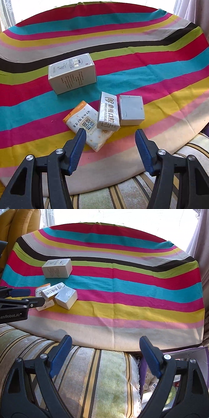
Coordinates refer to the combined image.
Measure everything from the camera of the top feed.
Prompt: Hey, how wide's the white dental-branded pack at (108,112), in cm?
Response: Around 3.0 centimetres across.

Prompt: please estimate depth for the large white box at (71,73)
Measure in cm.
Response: Somewhere near 19.3 centimetres.

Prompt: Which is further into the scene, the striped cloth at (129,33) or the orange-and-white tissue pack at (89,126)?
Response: The striped cloth sits farther back.

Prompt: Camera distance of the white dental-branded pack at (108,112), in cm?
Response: 16.0 centimetres from the camera.

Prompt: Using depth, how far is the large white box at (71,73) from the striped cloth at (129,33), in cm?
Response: Close to 37.7 centimetres.

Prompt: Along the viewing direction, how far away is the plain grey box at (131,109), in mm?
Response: Estimated at 172 millimetres.

